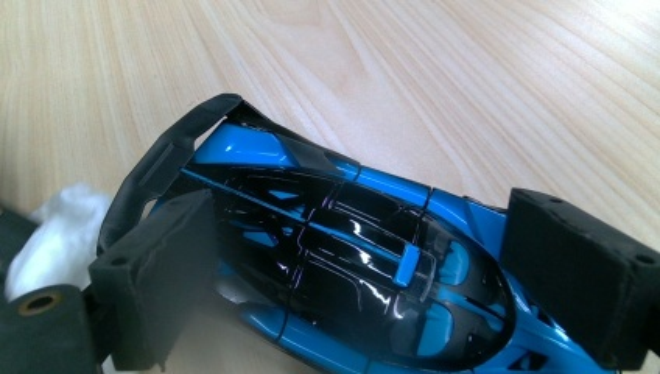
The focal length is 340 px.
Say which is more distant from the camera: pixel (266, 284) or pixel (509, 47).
Looks like pixel (509, 47).
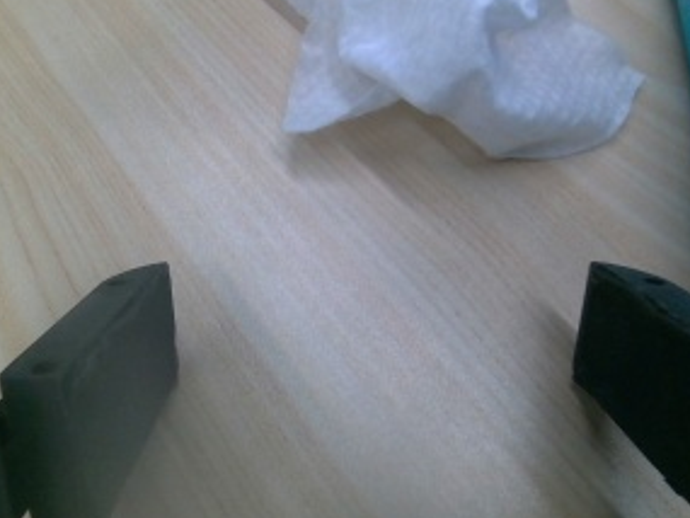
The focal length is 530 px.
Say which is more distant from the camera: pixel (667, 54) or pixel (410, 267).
Looks like pixel (667, 54).
